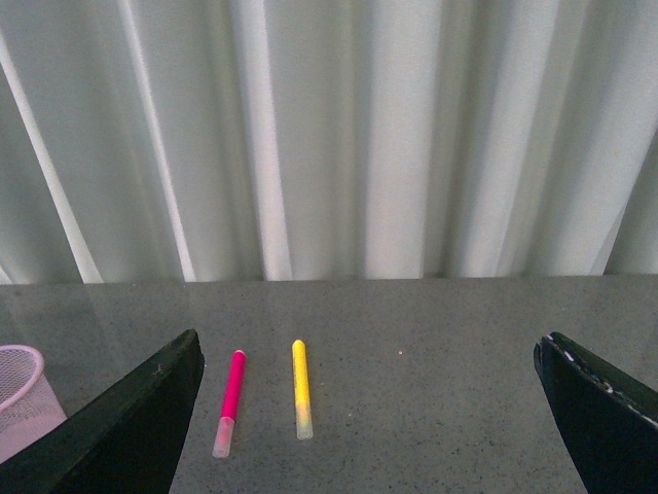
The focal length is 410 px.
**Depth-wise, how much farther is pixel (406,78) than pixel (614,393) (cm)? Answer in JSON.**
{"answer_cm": 42.3}

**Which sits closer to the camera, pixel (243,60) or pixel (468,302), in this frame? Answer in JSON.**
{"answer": "pixel (243,60)"}

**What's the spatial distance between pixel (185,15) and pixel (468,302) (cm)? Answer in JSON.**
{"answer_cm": 52.7}

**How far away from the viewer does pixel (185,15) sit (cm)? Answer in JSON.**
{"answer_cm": 48.5}

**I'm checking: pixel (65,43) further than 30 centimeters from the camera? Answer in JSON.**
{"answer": true}

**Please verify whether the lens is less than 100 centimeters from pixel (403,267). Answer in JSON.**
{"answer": true}

